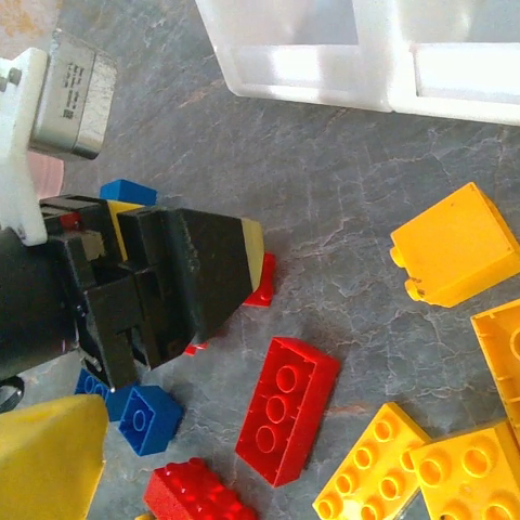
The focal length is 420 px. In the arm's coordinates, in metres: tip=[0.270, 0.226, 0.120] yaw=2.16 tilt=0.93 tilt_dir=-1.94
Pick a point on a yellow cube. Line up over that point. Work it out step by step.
Yellow cube: at (458, 249)
Spot straight below the gripper: (477, 393)
Offset right in the image ≈ 0.008 m, ignoring height (the point only appears left of the landing spot because of the viewpoint)
Offset up in the image ≈ 0.054 m
Image right, in the arm's axes = (cos(yaw), sin(yaw)) = (cos(2.16), sin(2.16)) = (-0.556, 0.831)
Image up, in the arm's axes = (-sin(yaw), cos(yaw)) = (-0.831, -0.556)
Move = offset right · image right + offset up · image up = 0.008 · (-0.556, 0.831) + 0.054 · (-0.831, -0.556) = (-0.049, -0.023) m
New position = tip + move = (0.270, 0.226) + (-0.049, -0.023) = (0.221, 0.203) m
Distance to move = √((-0.049)² + (-0.023)²) = 0.054 m
Lined up before the move (within 0.02 m)? 0.054 ≥ 0.02, so no
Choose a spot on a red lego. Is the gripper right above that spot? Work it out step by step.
Red lego: at (299, 374)
Spot straight below the gripper: (477, 393)
Offset right in the image ≈ -0.078 m
Offset up in the image ≈ 0.008 m
Image right, in the arm's axes = (cos(yaw), sin(yaw)) = (cos(2.16), sin(2.16)) = (-0.556, 0.831)
Image up, in the arm's axes = (-sin(yaw), cos(yaw)) = (-0.831, -0.556)
Move = offset right · image right + offset up · image up = -0.078 · (-0.556, 0.831) + 0.008 · (-0.831, -0.556) = (0.037, -0.069) m
New position = tip + move = (0.270, 0.226) + (0.037, -0.069) = (0.307, 0.157) m
Distance to move = √(0.037² + (-0.069)²) = 0.078 m
Lined up (within 0.02 m)? 0.078 ≥ 0.02, so no
